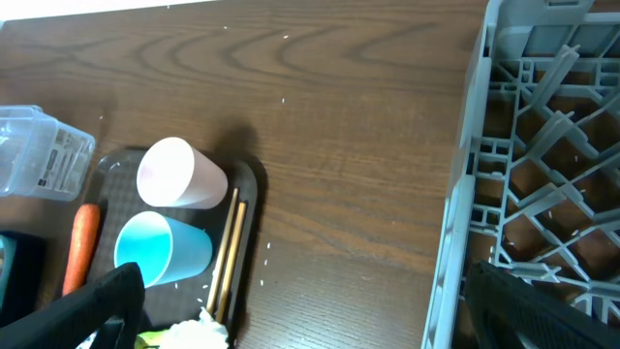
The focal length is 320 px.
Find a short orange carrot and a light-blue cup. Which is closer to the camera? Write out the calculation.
Short orange carrot: at (89, 214), depth ≈ 44.9 cm
Light-blue cup: at (172, 263), depth ≈ 31.3 cm
Comparison: 31.3 < 44.9
Answer: light-blue cup
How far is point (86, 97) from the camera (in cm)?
57.0
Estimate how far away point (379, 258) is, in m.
0.322
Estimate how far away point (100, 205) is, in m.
0.478
